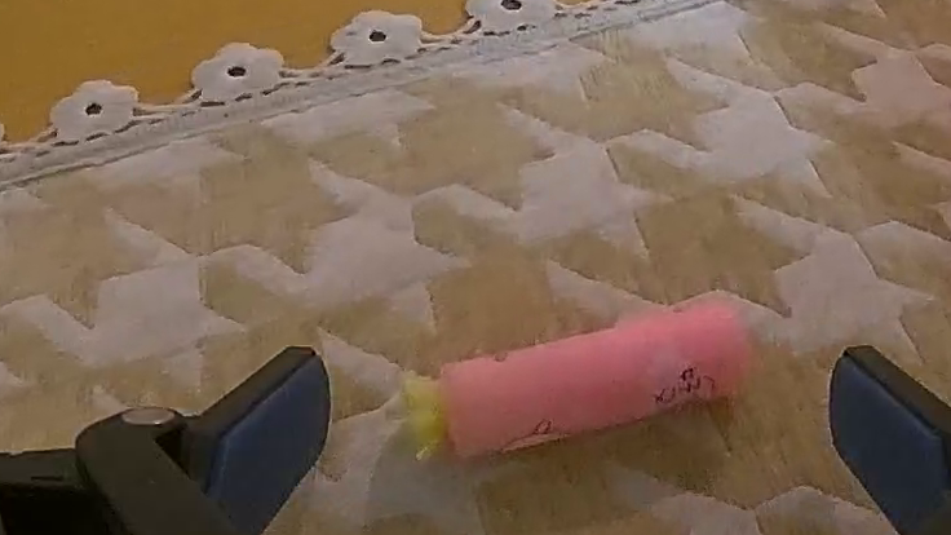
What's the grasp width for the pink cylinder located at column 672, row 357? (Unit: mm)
16 millimeters
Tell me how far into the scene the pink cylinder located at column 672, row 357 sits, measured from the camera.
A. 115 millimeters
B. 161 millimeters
B
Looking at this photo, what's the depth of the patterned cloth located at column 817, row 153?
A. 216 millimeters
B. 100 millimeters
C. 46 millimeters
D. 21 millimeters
A
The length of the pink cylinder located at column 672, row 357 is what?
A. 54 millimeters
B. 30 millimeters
A
